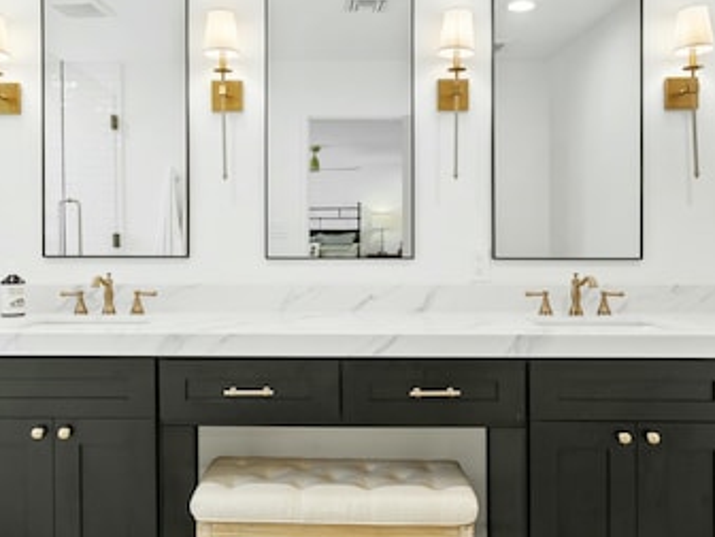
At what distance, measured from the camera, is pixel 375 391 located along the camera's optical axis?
2148mm

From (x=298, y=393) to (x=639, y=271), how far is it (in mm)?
1419

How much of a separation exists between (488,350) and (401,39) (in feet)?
4.10

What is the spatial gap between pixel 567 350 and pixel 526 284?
692 mm

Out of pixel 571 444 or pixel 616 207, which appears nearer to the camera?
pixel 571 444

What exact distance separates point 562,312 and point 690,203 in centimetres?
60

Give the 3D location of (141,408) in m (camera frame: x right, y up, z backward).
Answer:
(-0.61, -0.39, -2.12)

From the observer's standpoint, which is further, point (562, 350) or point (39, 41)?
point (39, 41)

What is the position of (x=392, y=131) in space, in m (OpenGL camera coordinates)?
(0.12, 0.49, -2.80)

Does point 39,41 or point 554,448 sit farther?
point 39,41

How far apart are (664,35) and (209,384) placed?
6.69 feet

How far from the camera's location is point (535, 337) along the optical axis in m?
2.16

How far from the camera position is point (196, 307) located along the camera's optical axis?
2.77 metres

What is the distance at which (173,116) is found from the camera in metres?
2.77

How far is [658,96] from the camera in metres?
2.87

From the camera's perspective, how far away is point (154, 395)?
2119 millimetres

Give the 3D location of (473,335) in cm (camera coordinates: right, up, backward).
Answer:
(32, -19, -214)

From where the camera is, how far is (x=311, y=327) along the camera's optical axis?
226 centimetres

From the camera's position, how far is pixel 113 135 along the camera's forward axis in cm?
275

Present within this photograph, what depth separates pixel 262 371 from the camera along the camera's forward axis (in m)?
2.13

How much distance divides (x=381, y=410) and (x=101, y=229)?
4.26ft
